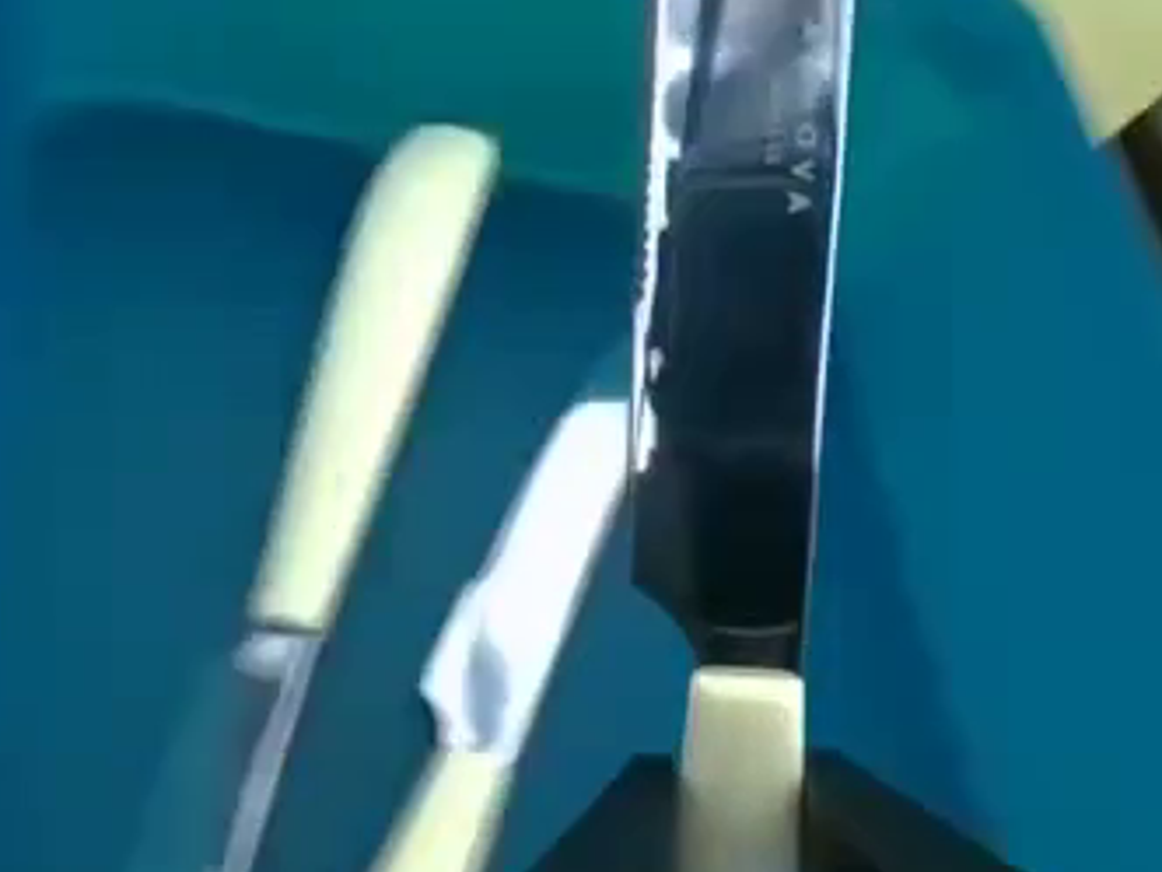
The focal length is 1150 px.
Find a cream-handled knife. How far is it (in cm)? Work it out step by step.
Location: (502, 635)
Edges: (425, 699), (526, 737)
Apparent span = √((526 - 425)² + (737 - 699)²) = 108 px
Real span ≈ 1.5 cm
Depth = focal length · real span / apparent span = 1150 · 1.5 / 108 = 16.0 cm
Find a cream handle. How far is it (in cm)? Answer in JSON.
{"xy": [341, 488], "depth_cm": 16.6}
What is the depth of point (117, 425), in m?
0.161
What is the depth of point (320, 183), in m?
0.196
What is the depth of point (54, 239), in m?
0.172
